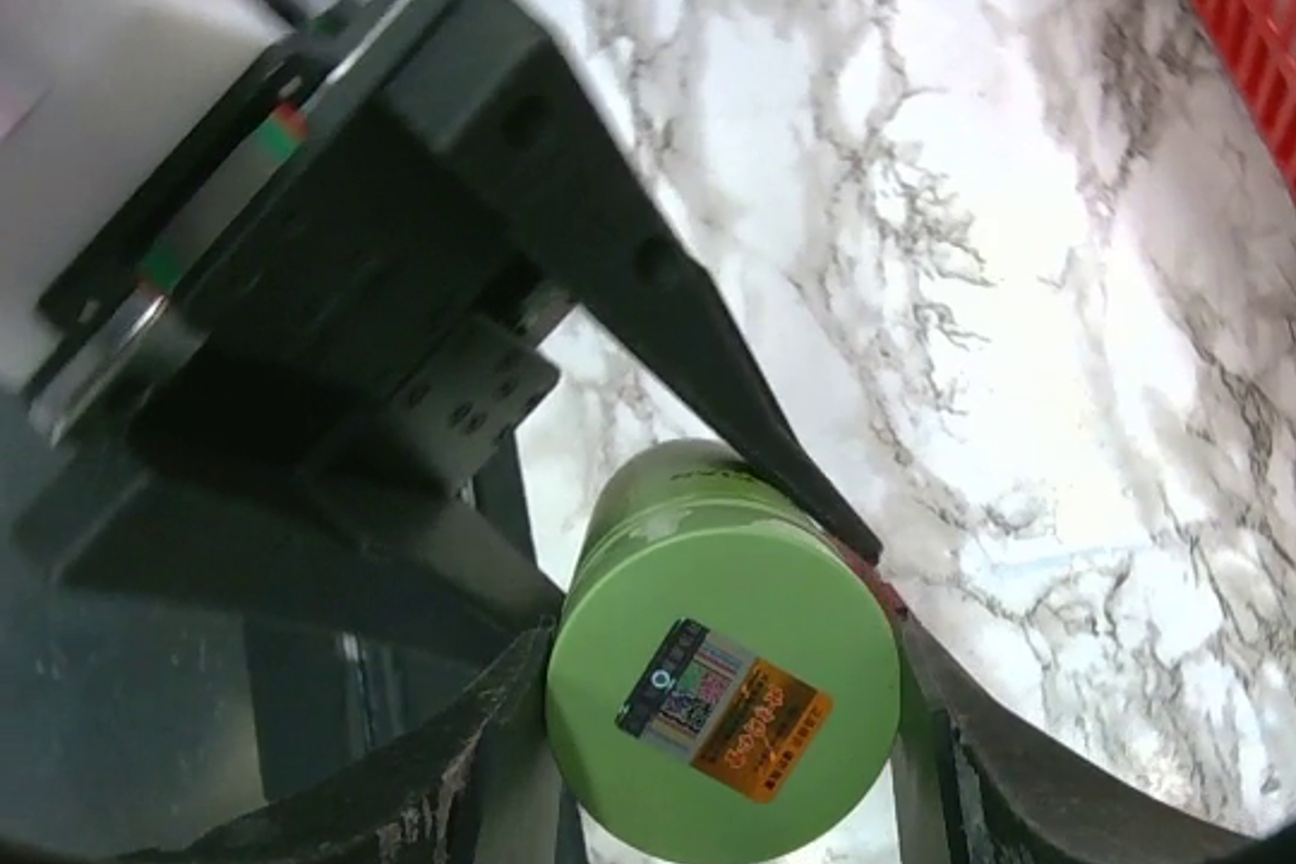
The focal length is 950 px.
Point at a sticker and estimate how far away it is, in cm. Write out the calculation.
Pixel: (723, 709)
Opposite edges: (648, 668), (800, 754)
Size in the image = sqrt((800 - 648)^2 + (754 - 668)^2) = 175 px
Physical size: about 2.5 cm
Distance from the camera = focal length * physical size / size in the image = 950 * 2.5 / 175 = 13.6 cm
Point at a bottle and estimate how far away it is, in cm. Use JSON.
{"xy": [723, 661], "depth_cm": 12.8}
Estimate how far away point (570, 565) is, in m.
0.422
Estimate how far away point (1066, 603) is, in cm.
36.9
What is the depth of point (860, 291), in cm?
40.4
